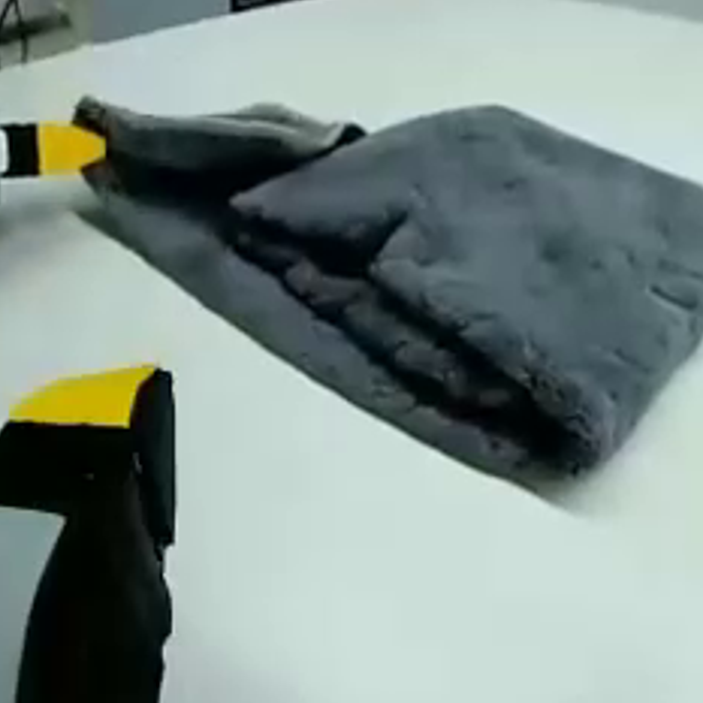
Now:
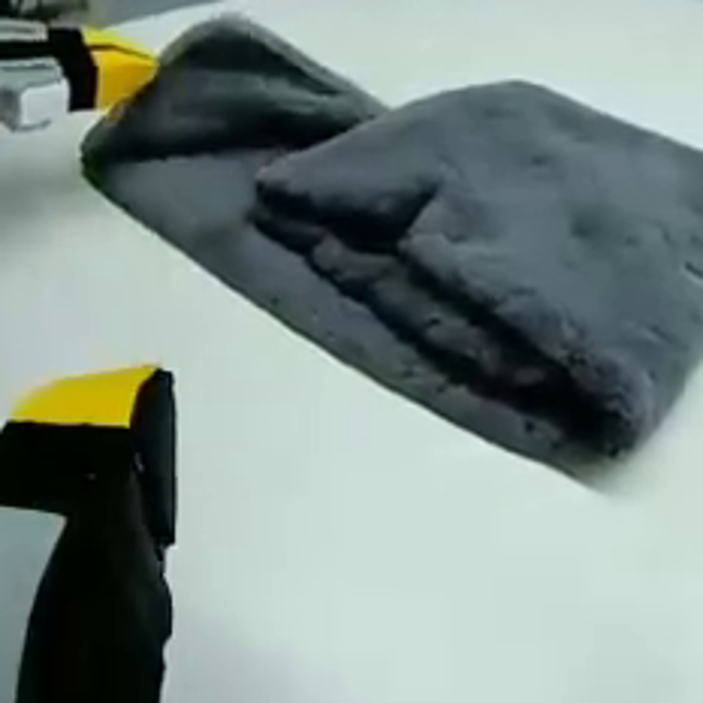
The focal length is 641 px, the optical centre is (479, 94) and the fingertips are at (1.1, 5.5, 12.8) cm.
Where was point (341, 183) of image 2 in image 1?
[316, 208]
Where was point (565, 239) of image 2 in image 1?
[533, 263]
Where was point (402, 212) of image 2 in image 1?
[373, 237]
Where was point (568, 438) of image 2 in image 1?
[531, 458]
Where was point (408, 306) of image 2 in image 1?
[378, 329]
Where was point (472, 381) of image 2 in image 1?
[439, 403]
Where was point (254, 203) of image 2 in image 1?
[233, 227]
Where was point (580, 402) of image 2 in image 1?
[543, 424]
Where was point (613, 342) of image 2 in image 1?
[576, 365]
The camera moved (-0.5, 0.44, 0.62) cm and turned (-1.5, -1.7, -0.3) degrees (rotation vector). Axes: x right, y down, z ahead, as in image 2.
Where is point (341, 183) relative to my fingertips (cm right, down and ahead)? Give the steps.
Match in image 1: (316, 208)
Lens distortion: small
With the camera's turn undone = (316, 208) rotated by (1.5, 1.7, 0.3) degrees = (336, 189)
Shift in y = 189 − 183 = 6 px, too small to triangulate
Depth by eye ≈ 25.7 cm
Right of the camera ≈ -5.7 cm
Down from the camera ≈ 3.7 cm
Offset = (right, down, depth) − fingertips = (-5.7, 3.7, 25.7) − (1.1, 5.5, 12.8) = (-6.8, -1.8, 12.9) cm
Between the fingers? no
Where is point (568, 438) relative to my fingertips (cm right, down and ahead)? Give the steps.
Match in image 1: (531, 458)
Lens distortion: too large to triangulate
Depth by eye ≈ 17.9 cm
Right of the camera ≈ 2.8 cm
Down from the camera ≈ 10.8 cm
Offset = (right, down, depth) − fingertips = (2.8, 10.8, 17.9) − (1.1, 5.5, 12.8) = (1.7, 5.3, 5.1) cm
Between the fingers? no
